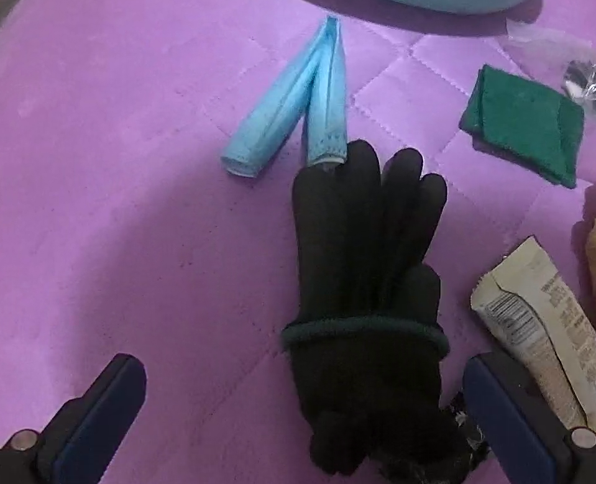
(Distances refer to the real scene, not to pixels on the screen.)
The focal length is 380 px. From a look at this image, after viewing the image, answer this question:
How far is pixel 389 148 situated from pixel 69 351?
198 millimetres

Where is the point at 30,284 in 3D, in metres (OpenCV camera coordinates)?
(-0.148, 0.023, 0.173)

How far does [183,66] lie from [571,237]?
255 mm

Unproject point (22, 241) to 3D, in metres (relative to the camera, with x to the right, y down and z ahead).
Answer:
(-0.160, -0.001, 0.181)

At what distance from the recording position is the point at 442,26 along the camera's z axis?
228 mm

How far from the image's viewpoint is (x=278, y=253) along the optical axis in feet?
0.586

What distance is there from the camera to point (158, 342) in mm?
166

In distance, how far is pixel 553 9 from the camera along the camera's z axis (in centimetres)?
24.0

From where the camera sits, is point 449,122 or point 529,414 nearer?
point 529,414

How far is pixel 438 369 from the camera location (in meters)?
0.134

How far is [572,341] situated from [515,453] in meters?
0.105

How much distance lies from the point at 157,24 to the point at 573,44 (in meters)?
0.330

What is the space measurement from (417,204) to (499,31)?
187 mm

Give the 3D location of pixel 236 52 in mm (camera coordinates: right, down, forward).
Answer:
(-39, -120, 219)

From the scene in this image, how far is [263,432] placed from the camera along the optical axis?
6.05 inches

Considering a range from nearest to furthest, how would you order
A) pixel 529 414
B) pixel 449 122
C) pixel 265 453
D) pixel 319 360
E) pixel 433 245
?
pixel 529 414 < pixel 319 360 < pixel 265 453 < pixel 433 245 < pixel 449 122

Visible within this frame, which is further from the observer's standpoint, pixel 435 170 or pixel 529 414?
pixel 435 170

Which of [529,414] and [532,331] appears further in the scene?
[532,331]

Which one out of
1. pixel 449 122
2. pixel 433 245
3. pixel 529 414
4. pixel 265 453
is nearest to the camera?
pixel 529 414

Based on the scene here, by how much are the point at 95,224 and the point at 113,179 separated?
0.089 feet

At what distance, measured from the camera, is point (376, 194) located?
0.530ft

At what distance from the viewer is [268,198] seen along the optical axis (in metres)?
0.187

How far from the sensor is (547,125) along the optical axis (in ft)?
0.617
